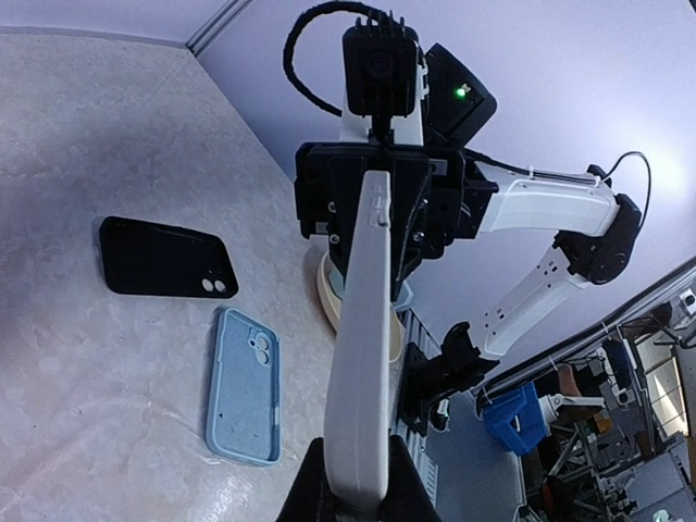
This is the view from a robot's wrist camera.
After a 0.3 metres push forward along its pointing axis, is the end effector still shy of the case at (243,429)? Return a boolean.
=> false
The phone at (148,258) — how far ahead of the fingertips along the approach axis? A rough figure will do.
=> Estimated 9 inches.
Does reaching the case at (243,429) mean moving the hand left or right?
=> Left for the case at (243,429).
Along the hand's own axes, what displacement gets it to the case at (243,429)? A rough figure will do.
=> Using the gripper's own axes, the move from the fingertips to the case at (243,429) is 4 inches to the left, 7 inches down and 6 inches forward.
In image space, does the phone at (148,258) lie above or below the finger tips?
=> In the 2D image, the phone at (148,258) is above the finger tips.
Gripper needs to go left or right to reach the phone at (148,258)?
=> My answer: left.
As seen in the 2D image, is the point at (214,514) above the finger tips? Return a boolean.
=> False.
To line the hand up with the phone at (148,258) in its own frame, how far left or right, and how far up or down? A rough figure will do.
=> Move 7 inches to the left and 2 inches down.
